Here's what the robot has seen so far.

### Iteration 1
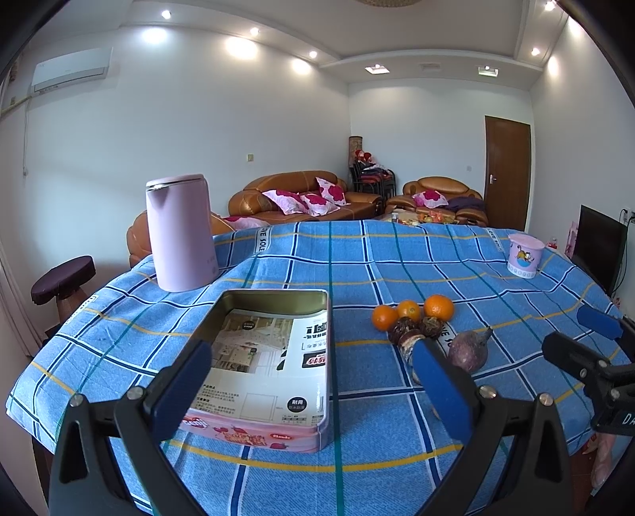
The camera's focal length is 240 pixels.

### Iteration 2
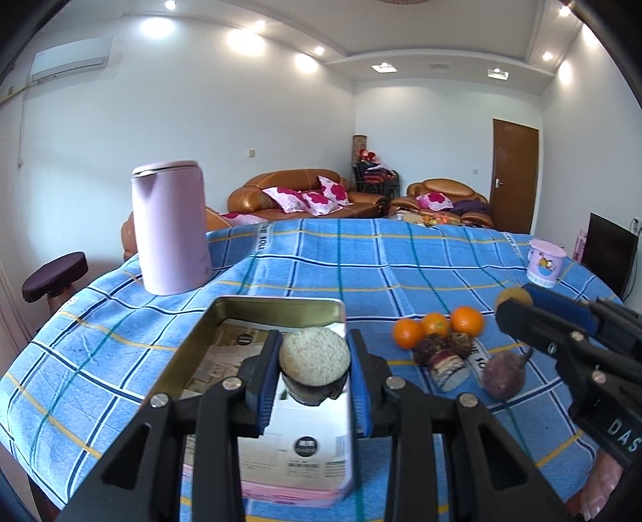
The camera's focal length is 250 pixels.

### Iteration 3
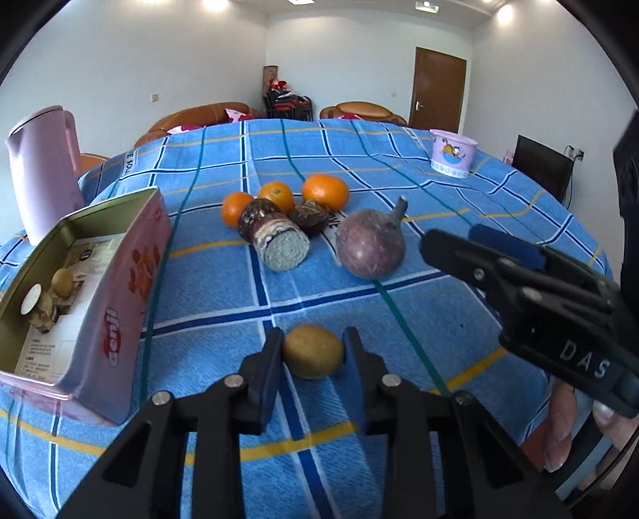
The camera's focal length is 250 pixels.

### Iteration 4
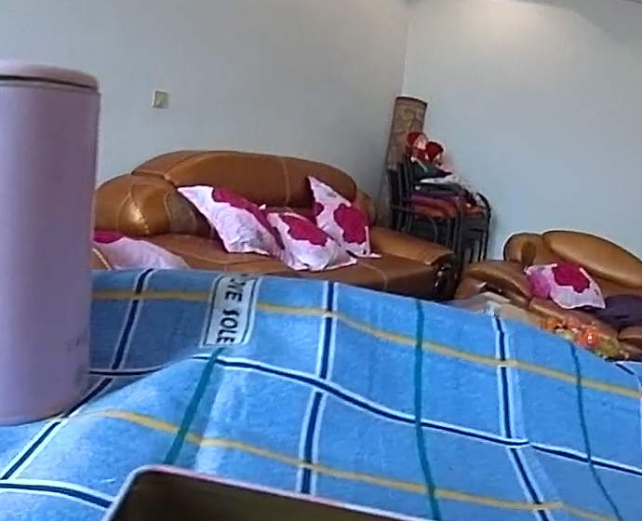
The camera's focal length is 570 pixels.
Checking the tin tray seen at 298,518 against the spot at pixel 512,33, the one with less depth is the tin tray seen at 298,518.
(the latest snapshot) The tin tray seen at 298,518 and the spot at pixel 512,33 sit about four hundred seventy-two centimetres from each other.
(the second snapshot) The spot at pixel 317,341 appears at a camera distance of eleven centimetres.
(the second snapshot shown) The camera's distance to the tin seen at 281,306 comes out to twenty-eight centimetres.
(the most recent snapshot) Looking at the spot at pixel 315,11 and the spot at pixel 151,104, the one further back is the spot at pixel 315,11.
